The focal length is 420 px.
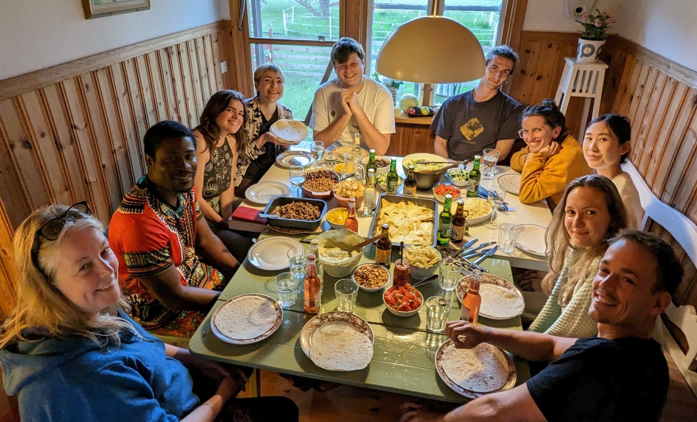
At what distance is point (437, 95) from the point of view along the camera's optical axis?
13.6ft

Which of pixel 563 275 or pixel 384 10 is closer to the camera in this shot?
pixel 563 275

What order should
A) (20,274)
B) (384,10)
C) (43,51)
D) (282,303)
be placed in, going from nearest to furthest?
(20,274) → (282,303) → (43,51) → (384,10)

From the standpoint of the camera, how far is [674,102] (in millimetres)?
2566

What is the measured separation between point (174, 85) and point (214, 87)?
713mm

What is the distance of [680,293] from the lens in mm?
2344

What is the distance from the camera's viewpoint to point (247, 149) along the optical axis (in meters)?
3.01

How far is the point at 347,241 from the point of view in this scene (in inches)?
74.1

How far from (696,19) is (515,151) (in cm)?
162

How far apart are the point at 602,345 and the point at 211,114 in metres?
2.28

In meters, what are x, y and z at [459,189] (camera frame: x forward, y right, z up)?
(2.50, 0.67, 0.13)

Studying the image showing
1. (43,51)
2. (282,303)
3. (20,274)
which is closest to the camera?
(20,274)

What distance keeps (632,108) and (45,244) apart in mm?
3732

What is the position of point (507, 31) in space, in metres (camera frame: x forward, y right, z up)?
(3.62, 1.39, 1.56)

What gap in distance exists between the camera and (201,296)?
1.87 m

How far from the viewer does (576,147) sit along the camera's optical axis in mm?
2414

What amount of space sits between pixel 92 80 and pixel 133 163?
620mm

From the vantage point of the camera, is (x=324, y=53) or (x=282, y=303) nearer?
(x=282, y=303)

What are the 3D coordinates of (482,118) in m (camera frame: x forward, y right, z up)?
(3.24, 1.04, 0.73)

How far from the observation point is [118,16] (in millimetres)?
2594

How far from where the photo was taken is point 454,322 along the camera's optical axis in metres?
1.46

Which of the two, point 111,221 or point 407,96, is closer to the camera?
point 111,221

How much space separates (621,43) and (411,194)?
8.09 feet
